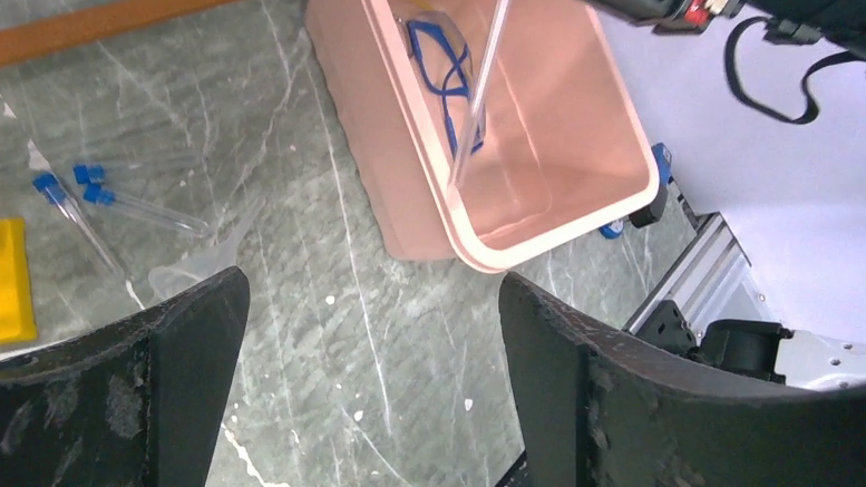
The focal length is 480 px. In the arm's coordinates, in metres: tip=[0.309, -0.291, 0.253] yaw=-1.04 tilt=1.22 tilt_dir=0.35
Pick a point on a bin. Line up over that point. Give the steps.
Bin: at (412, 175)
Where the gripper would land: (237, 328)
Error right in the picture ≈ 0.083 m
Error up in the picture ≈ 0.096 m
Picture right, in the arm's axes = (cos(yaw), sin(yaw)) = (cos(-1.04), sin(-1.04)) = (0.506, -0.862)
Picture up, in the arm's axes = (-sin(yaw), cos(yaw)) = (0.862, 0.506)
Move = error right · picture right + error up · picture up = 0.083 · (0.506, -0.862) + 0.096 · (0.862, 0.506) = (0.125, -0.023) m
Goal = tip + move = (0.309, -0.291) + (0.125, -0.023) = (0.434, -0.314) m
Distance to move = √(0.125² + (-0.023)²) = 0.127 m
Already lined up (within 0.02 m)? 0.127 ≥ 0.02, so no
